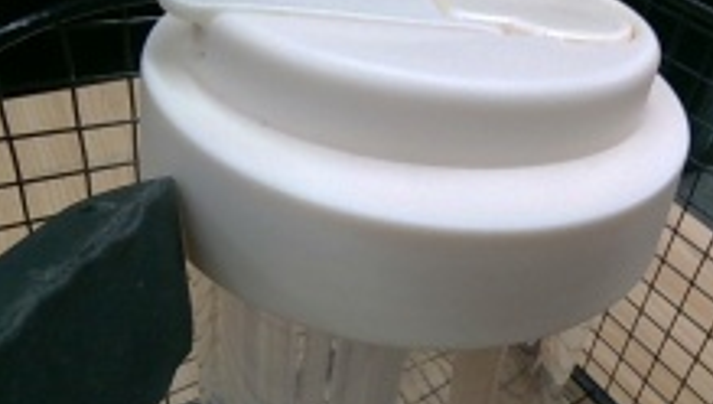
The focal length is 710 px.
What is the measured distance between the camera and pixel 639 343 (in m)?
0.291

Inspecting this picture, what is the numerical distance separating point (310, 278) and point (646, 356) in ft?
0.828

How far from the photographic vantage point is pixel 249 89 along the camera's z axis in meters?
0.088

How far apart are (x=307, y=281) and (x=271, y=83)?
0.024 metres

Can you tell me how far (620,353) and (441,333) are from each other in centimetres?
23.4

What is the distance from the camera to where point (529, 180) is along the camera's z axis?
0.083 metres

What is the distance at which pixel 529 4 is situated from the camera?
0.339 feet

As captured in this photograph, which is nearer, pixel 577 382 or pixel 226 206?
pixel 226 206

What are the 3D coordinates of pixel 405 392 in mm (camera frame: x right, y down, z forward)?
(7, 27, 102)

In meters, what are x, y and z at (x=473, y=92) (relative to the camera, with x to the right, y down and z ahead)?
(0.014, -0.013, 0.080)

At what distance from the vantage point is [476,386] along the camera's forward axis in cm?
10.2

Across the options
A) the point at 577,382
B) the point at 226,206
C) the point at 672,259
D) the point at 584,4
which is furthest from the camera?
the point at 672,259

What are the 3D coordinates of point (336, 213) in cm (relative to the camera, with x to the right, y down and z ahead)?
(-0.2, 0.1, 8.1)

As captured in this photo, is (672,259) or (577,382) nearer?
(577,382)

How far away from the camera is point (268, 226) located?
81 mm

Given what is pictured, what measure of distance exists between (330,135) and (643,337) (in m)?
0.260

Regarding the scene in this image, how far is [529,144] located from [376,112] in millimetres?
19

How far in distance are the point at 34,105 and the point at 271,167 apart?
0.367 metres

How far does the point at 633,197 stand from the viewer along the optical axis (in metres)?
0.086

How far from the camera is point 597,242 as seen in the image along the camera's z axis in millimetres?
85

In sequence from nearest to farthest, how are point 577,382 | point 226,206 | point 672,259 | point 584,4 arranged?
point 226,206 < point 584,4 < point 577,382 < point 672,259

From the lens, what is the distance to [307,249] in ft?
0.274

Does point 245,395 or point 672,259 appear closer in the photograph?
point 245,395
